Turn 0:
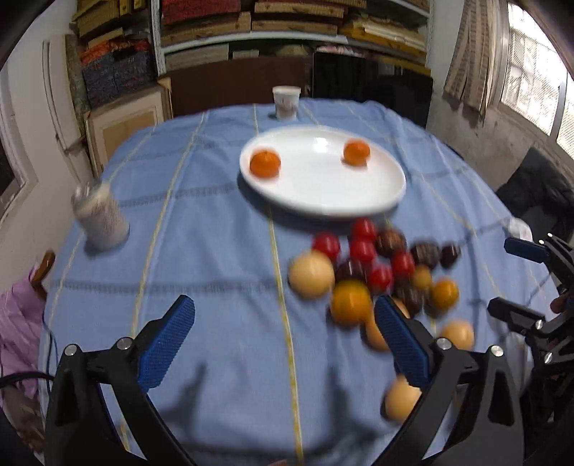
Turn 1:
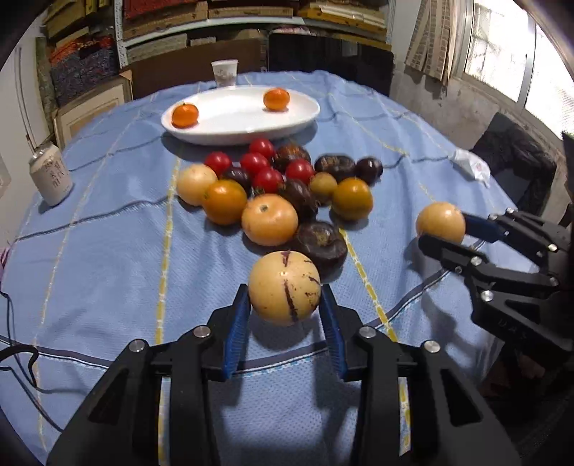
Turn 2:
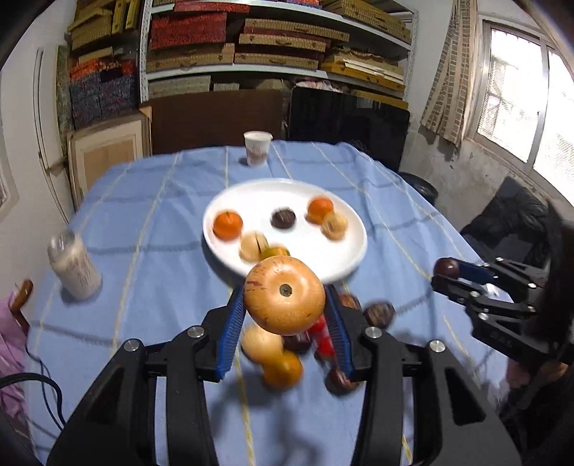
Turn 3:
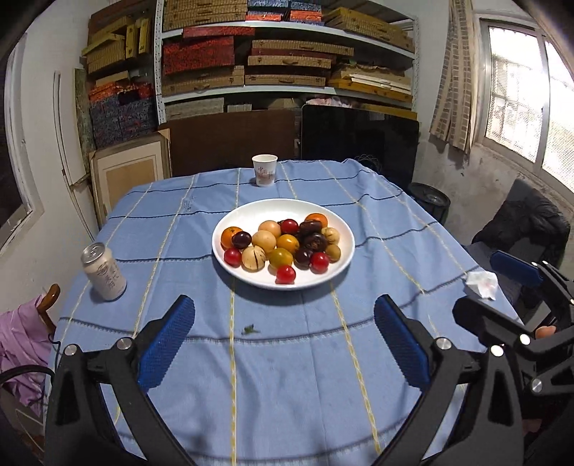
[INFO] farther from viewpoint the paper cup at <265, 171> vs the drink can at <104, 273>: the paper cup
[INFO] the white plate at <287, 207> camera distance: 497 millimeters
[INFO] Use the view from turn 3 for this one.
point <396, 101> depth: 1344 millimeters
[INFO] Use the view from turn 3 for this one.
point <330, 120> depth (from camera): 1284 millimeters
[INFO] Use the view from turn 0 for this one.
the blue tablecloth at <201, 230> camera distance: 265 millimeters
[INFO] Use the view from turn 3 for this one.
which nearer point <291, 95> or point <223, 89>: point <223, 89>
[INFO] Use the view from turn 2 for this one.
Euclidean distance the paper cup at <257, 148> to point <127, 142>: 1039 millimeters
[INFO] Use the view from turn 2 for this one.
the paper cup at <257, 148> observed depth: 527 millimeters
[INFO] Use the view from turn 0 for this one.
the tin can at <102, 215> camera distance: 204 millimeters
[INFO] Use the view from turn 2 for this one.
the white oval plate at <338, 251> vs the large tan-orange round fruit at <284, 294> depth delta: 235 millimeters
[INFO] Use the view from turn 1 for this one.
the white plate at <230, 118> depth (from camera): 331 millimeters
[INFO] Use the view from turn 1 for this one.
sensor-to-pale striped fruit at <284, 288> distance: 102 millimeters
